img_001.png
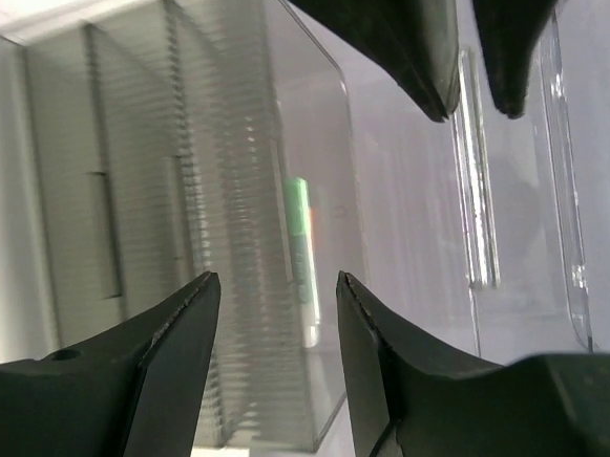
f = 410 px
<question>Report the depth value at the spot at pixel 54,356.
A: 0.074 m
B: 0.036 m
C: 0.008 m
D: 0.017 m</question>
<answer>A</answer>
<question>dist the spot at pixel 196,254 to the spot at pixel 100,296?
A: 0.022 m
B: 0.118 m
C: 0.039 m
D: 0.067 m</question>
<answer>D</answer>
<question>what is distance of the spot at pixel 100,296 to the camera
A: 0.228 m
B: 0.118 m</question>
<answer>A</answer>
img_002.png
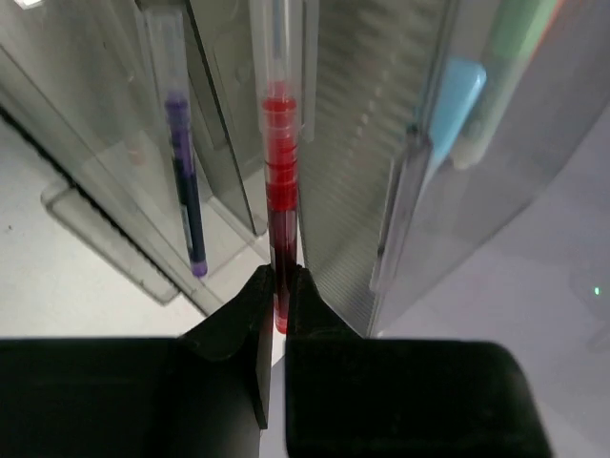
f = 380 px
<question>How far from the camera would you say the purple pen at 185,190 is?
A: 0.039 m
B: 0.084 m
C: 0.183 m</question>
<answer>C</answer>
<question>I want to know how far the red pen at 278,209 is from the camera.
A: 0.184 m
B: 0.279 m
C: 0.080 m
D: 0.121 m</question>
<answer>D</answer>
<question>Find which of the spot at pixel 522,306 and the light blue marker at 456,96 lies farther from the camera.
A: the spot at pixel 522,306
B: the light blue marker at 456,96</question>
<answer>A</answer>
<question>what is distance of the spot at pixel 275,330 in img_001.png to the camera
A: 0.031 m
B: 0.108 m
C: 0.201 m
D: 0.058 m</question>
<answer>C</answer>
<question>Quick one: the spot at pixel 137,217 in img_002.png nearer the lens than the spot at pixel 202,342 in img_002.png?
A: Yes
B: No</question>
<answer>B</answer>
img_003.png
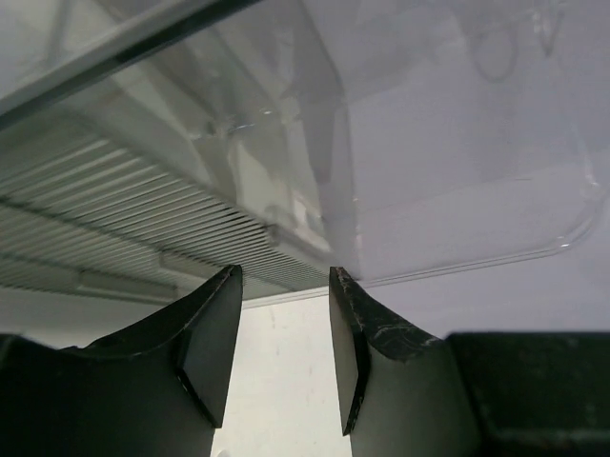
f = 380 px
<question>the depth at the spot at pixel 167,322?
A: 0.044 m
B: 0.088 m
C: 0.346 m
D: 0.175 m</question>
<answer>B</answer>
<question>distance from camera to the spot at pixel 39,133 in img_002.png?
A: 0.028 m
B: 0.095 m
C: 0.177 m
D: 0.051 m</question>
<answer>C</answer>
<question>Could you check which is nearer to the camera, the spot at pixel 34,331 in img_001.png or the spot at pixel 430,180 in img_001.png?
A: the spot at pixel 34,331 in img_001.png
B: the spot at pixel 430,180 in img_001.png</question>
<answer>A</answer>
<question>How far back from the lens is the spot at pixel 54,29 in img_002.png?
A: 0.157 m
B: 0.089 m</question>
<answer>A</answer>
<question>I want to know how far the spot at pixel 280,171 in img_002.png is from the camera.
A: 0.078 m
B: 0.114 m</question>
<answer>B</answer>
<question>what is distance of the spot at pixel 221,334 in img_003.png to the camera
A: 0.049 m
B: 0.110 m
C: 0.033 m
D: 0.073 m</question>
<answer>B</answer>
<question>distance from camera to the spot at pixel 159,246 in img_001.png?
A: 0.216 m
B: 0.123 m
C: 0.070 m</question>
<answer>A</answer>
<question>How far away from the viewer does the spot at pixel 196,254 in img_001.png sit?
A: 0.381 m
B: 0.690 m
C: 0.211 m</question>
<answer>C</answer>
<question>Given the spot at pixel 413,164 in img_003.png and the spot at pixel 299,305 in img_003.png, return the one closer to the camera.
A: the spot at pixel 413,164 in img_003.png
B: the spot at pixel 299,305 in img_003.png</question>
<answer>A</answer>
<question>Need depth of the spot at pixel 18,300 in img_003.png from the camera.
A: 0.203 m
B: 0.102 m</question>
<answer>A</answer>
